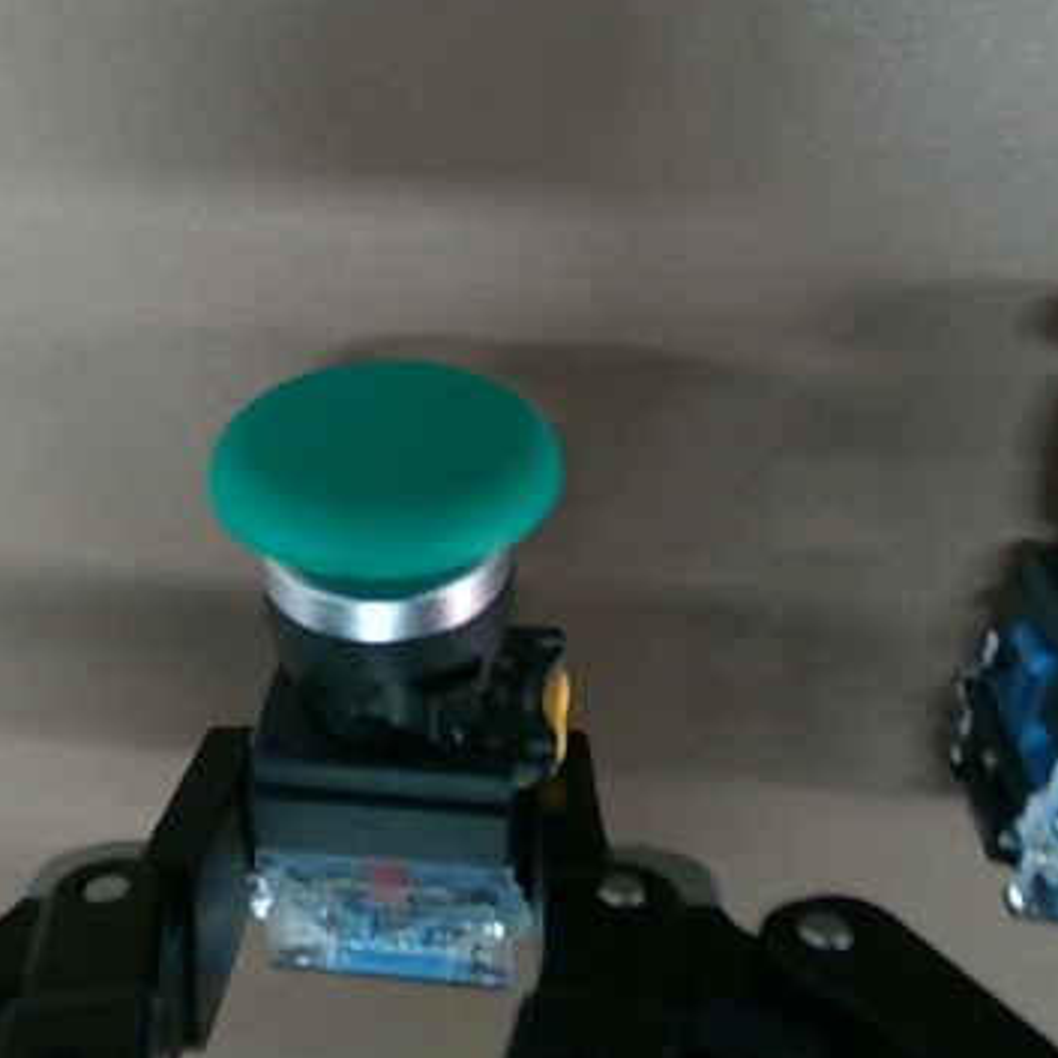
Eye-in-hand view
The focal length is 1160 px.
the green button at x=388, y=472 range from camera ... 12.4 cm
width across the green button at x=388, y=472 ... 3.8 cm
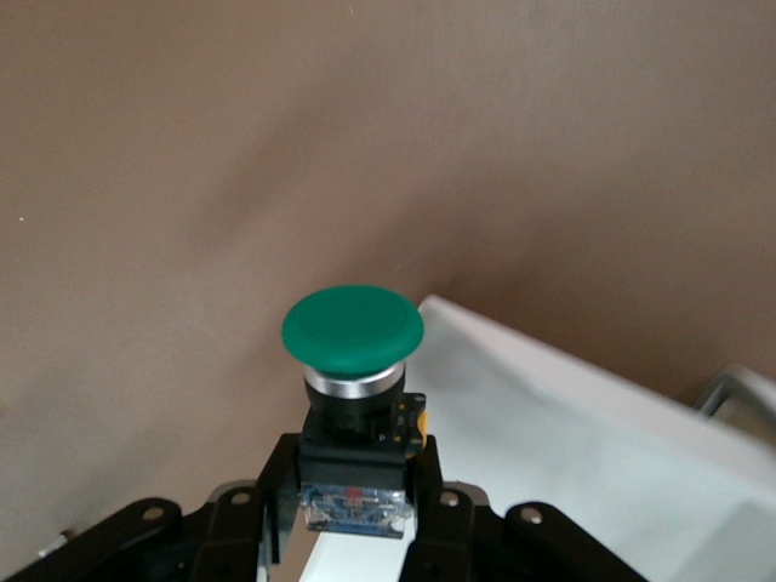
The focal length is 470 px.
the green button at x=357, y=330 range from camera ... 12.4 cm
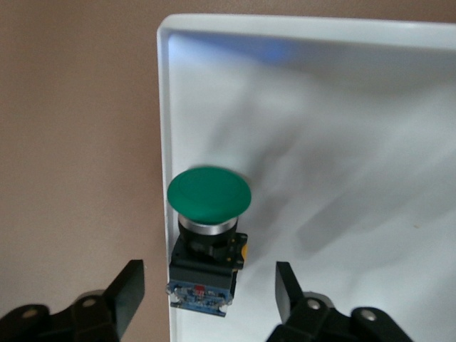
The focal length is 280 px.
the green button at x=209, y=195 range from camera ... 16.2 cm
